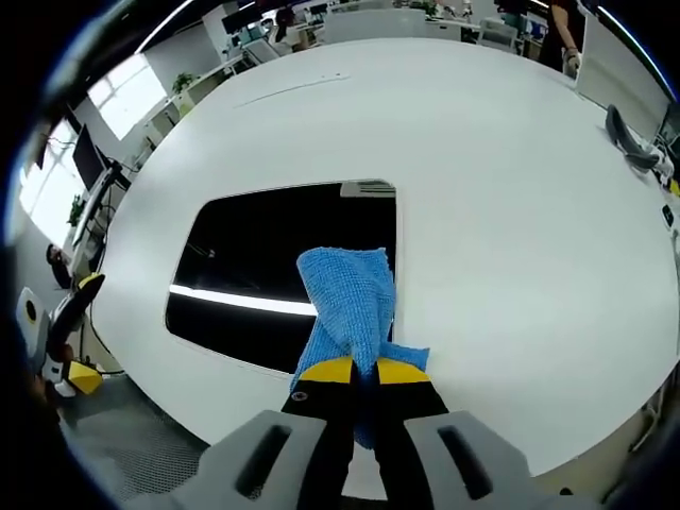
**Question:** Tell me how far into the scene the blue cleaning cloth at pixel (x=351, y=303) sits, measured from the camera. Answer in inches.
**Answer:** 4.4 inches from the camera.

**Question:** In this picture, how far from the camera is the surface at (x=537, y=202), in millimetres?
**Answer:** Roughly 158 millimetres from the viewpoint.

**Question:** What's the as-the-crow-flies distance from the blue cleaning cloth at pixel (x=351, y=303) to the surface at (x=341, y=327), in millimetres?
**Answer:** Looks like 14 millimetres.

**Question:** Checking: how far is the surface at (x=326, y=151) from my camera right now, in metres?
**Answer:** The surface at (x=326, y=151) sits about 0.225 metres away.

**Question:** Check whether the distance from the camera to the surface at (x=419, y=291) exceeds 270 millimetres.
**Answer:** Nope

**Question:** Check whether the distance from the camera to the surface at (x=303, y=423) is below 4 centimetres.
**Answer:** Nope

